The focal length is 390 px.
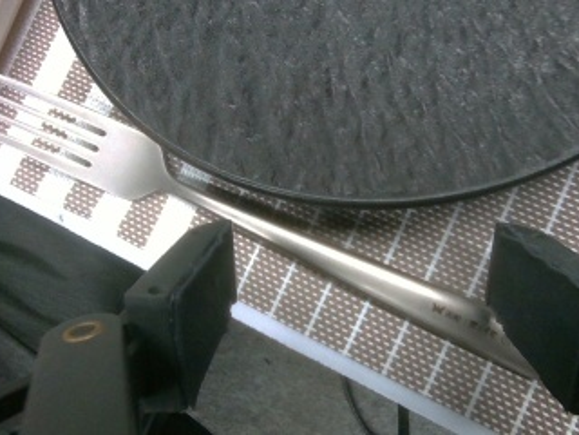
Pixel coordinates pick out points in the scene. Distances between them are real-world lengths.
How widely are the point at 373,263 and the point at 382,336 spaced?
22 mm

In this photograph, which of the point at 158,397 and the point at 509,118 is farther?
the point at 509,118

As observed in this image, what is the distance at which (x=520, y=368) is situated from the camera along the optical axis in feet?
0.35

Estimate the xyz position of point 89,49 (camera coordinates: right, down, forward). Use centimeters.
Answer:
(-5.9, -5.0, 12.1)

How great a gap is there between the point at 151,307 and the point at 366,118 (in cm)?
7.2

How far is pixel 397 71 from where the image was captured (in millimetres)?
108

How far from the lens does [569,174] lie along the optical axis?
0.11m

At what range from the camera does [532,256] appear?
74mm

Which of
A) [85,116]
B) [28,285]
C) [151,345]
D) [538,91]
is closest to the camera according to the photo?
[151,345]

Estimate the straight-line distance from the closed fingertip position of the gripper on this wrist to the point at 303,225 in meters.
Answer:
0.02

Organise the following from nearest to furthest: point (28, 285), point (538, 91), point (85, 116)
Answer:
point (538, 91)
point (85, 116)
point (28, 285)

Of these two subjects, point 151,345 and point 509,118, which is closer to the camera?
point 151,345

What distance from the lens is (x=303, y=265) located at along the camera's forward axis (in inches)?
4.85

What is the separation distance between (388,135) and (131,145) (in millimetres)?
87

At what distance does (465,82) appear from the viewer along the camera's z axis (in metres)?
0.10

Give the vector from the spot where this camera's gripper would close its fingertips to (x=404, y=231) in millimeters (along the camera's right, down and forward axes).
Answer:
(16, -4, 6)

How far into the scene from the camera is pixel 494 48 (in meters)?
0.10

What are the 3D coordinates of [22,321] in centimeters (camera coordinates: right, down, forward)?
(-16.0, 6.3, 25.0)

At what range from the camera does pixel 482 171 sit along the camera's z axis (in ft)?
0.31

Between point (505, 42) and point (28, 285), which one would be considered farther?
point (28, 285)

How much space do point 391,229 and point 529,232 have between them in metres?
0.04

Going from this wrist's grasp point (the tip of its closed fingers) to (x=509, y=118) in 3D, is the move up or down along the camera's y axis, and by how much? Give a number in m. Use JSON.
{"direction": "up", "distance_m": 0.034}

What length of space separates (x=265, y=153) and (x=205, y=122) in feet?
0.07

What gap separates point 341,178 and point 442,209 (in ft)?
0.12

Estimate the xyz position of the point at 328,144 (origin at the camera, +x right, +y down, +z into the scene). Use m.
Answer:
(0.011, -0.020, 0.106)

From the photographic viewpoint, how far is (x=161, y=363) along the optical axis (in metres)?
0.07

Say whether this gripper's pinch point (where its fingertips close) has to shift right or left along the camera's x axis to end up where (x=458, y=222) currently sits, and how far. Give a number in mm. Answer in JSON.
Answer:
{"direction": "right", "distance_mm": 31}
